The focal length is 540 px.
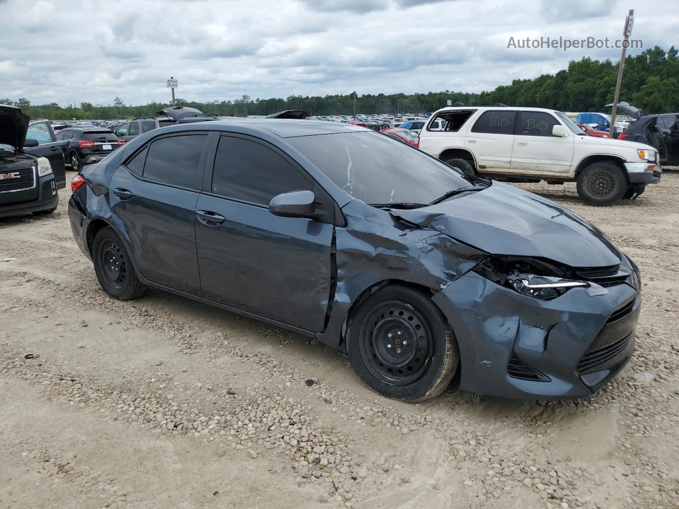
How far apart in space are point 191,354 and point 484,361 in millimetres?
2158

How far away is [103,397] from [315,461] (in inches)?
59.0

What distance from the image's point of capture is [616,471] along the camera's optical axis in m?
2.64

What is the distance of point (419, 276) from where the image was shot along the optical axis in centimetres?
299

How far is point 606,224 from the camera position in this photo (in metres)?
8.50

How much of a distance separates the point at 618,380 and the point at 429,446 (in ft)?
4.88

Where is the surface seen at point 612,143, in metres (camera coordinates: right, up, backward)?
(5.10, 2.06, -10.06)

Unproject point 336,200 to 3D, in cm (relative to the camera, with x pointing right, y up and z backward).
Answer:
(-2, 34, -337)

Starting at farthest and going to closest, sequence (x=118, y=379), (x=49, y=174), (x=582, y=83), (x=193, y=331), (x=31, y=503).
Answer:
(x=582, y=83) → (x=49, y=174) → (x=193, y=331) → (x=118, y=379) → (x=31, y=503)

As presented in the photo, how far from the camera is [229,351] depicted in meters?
4.00

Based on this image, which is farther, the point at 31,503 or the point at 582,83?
the point at 582,83

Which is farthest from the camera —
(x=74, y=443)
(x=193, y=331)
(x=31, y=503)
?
(x=193, y=331)

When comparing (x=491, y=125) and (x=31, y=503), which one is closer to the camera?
(x=31, y=503)

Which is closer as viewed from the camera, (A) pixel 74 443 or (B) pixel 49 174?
(A) pixel 74 443

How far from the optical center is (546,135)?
10.6 m

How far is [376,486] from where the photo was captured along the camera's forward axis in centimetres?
257

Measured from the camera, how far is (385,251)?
312cm

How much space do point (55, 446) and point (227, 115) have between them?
13576 millimetres

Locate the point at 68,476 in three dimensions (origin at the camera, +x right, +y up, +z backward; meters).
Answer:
(-1.33, -1.09, -2.64)

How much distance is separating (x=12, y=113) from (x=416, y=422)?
7568 mm

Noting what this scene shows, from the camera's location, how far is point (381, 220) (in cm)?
322

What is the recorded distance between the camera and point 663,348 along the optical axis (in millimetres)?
3955

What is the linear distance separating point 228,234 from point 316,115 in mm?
73852
